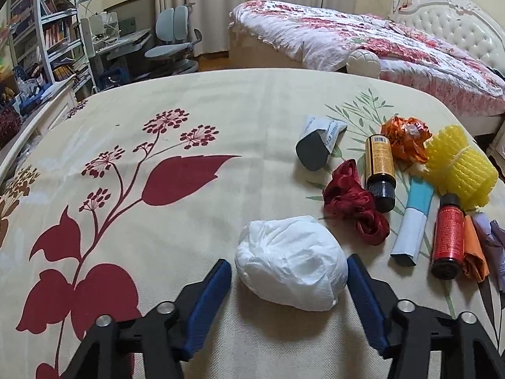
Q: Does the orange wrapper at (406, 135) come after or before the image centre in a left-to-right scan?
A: after
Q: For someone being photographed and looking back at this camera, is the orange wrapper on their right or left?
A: left
